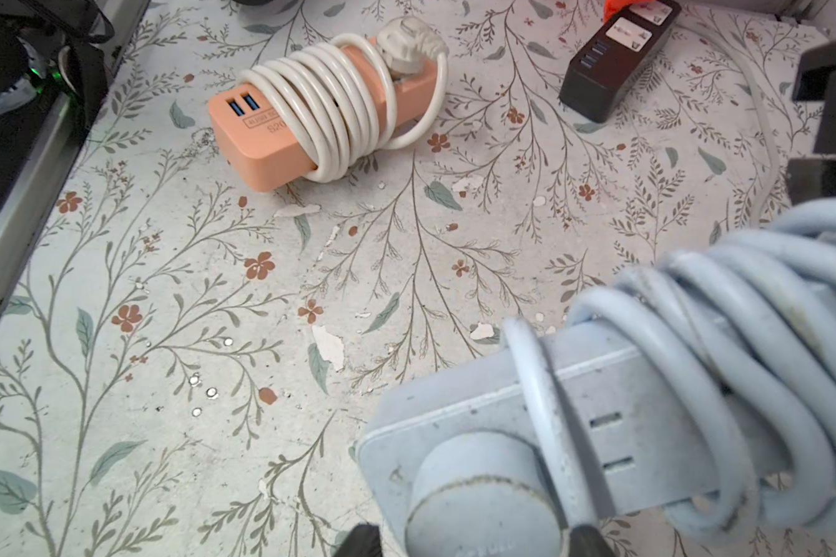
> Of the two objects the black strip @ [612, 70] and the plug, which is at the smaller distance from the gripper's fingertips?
The plug
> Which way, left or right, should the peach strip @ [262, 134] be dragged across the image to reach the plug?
Right
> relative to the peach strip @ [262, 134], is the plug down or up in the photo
Down
